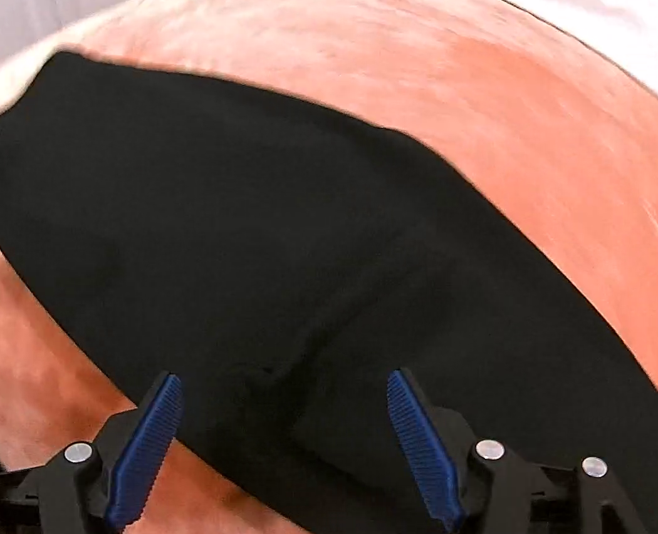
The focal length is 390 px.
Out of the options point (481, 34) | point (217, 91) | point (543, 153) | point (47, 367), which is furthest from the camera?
point (481, 34)

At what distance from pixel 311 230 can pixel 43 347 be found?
16.7 cm

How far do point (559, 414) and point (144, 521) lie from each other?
22.4cm

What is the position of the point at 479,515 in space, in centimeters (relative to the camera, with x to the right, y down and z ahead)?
(3.1, 4.7, 5.9)

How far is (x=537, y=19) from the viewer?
27.77 inches

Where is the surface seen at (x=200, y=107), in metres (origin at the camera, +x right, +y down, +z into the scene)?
(-0.095, -0.122, 0.263)

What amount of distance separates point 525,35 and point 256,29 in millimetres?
533

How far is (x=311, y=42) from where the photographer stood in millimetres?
392

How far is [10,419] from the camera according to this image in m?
0.14

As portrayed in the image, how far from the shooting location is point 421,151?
275mm

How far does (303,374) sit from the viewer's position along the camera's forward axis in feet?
0.56

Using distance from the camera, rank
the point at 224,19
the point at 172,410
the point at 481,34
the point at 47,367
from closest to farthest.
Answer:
the point at 172,410 < the point at 47,367 < the point at 224,19 < the point at 481,34

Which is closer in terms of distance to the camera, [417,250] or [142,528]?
[142,528]

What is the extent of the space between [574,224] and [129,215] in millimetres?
343

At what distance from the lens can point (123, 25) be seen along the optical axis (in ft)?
1.25

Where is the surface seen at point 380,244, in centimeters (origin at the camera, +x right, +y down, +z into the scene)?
(3.0, -1.3, 22.2)

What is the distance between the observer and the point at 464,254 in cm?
23.2

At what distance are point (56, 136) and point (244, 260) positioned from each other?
0.601 feet

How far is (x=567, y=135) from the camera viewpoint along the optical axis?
1.233 feet

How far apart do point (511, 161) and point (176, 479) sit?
0.35 meters

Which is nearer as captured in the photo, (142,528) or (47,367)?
(142,528)

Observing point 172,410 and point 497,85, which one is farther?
point 497,85

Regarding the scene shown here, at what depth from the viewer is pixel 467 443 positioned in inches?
3.16
